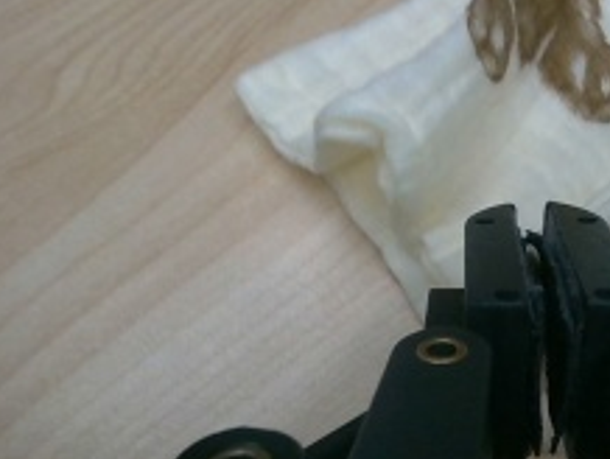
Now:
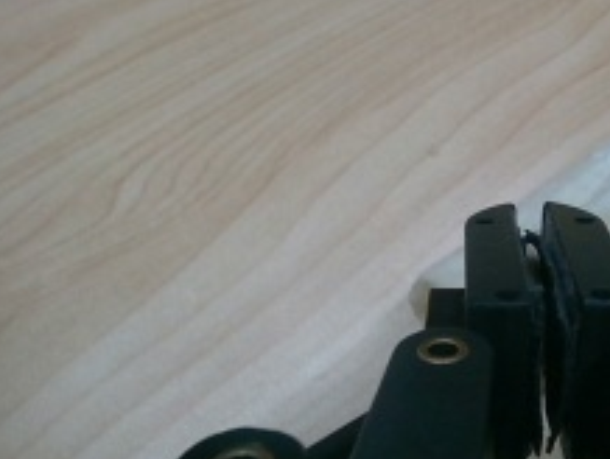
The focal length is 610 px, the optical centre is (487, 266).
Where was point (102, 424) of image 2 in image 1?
[51, 329]
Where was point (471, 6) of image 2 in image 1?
out of view
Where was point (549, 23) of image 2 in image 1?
out of view
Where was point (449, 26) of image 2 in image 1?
out of view
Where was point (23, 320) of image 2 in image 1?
out of view
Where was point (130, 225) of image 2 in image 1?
[72, 117]
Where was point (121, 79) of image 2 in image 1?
out of view
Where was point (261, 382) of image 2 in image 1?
[225, 281]
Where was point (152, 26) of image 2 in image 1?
out of view
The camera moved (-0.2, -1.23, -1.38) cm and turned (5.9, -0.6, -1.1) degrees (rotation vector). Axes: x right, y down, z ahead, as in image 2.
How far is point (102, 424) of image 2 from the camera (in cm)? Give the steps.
Match in image 1: (51, 329)
Lens distortion: small
Corrected for the turn = (51, 329) rotated by (-5.9, 0.6, 1.1) degrees = (52, 384)
Parallax in x = 52 - 102 = -50 px
Pixels from centre = 52 - 487 = -435 px
Depth = (focal length * move right - pixels from centre * move ahead) / parallax = (610 * (-0.2) - (-435) * (-1.38)) / (-50) = (-122 - 600.3) / (-50) = -722.3 / (-50) = 14.4 cm
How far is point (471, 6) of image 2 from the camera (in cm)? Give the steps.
Match in image 1: out of view, so can't triangulate
Depth by eye ≈ 22.4 cm
